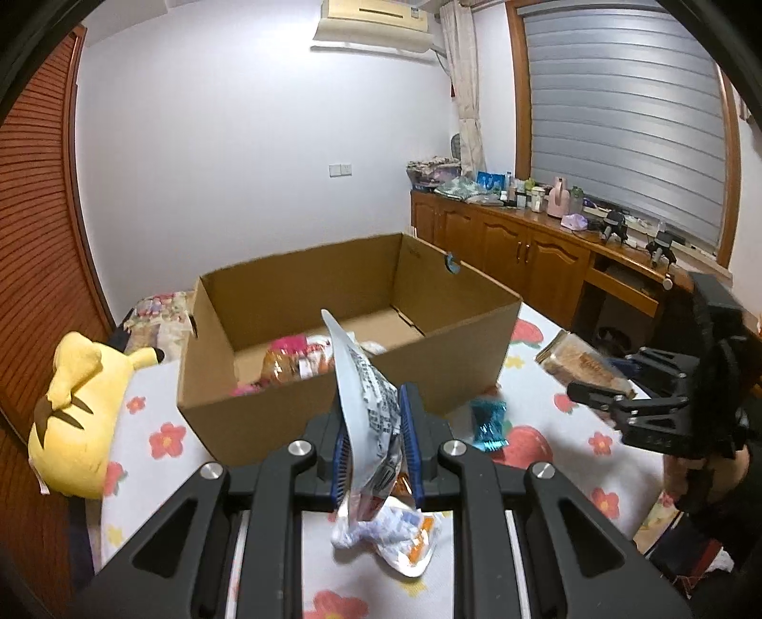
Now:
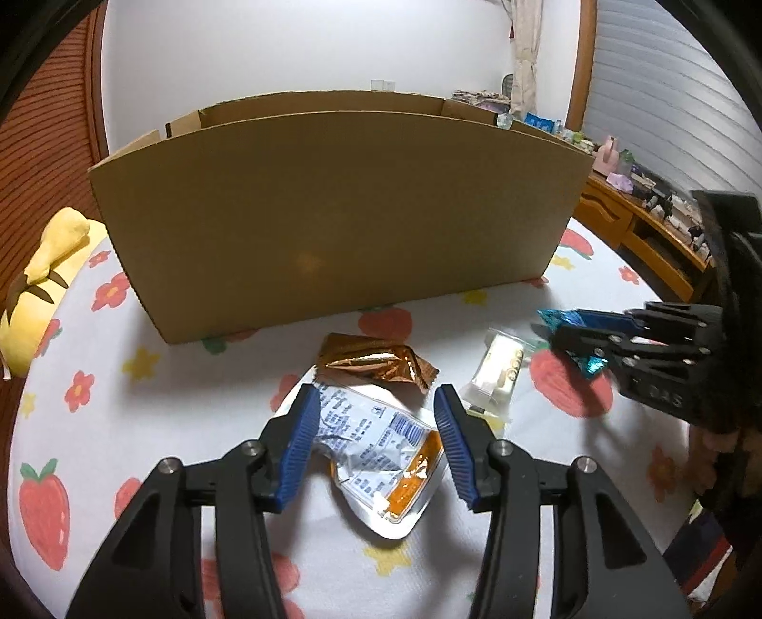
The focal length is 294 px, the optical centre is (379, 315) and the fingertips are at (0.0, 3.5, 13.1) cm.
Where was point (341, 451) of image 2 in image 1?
[377, 537]
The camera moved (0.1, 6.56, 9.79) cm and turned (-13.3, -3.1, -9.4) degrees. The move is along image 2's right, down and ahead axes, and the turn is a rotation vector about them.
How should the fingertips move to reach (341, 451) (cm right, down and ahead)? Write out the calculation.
In image 1: (377, 537)
Lens distortion: too large to triangulate
Depth by eye ~ 11.1 cm
Right of the camera ~ -1.6 cm
Down from the camera ~ 5.6 cm
Offset = (right, down, depth) - fingertips = (-1.6, 5.6, 11.1) - (0.0, 3.5, 13.1) = (-1.6, 2.1, -2.0) cm
If I closed now, would that point be between the fingertips? maybe
